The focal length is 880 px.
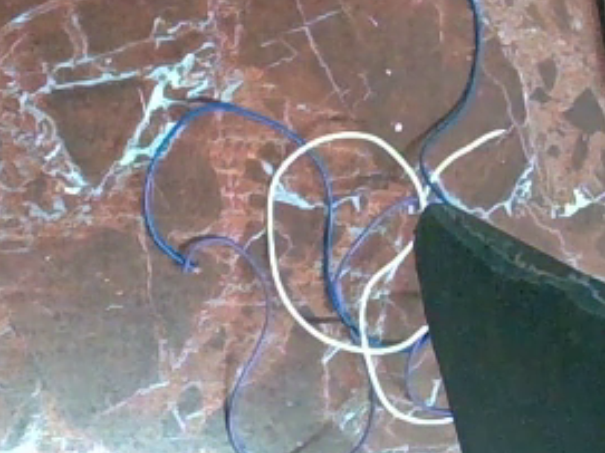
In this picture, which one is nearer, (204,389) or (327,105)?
(204,389)

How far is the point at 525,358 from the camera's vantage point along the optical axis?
11.5 centimetres

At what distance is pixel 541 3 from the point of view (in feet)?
1.455

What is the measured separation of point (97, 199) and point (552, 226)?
235 mm

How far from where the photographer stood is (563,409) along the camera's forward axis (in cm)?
10.5

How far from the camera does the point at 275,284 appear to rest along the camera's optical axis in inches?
14.01

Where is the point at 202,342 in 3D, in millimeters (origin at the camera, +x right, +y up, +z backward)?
(-39, -44, -341)

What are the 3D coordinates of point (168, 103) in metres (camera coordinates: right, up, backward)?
(-0.051, 0.047, -0.330)

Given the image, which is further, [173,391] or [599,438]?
[173,391]

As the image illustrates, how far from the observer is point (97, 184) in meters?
0.314

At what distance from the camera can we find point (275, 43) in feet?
1.171

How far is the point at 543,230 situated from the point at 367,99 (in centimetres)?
11.9

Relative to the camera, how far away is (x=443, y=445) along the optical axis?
41.0 cm

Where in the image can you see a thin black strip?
(603, 14)

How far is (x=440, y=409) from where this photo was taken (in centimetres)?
40.9

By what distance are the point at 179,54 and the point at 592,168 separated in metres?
0.234

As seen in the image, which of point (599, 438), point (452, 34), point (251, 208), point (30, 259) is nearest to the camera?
point (599, 438)

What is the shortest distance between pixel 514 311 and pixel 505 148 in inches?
12.76
